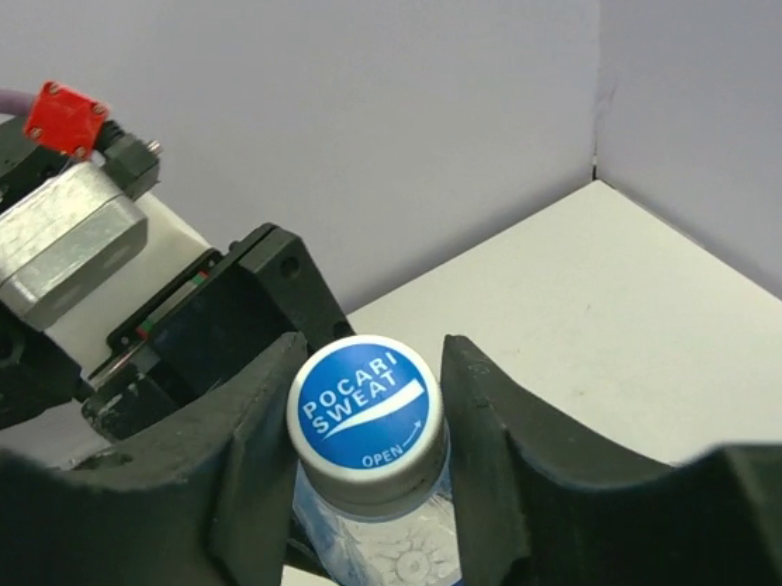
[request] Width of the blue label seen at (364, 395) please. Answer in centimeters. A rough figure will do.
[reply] 2 cm
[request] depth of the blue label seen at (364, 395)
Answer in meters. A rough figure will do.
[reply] 0.11 m
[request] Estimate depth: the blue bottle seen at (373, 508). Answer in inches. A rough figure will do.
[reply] 4 in
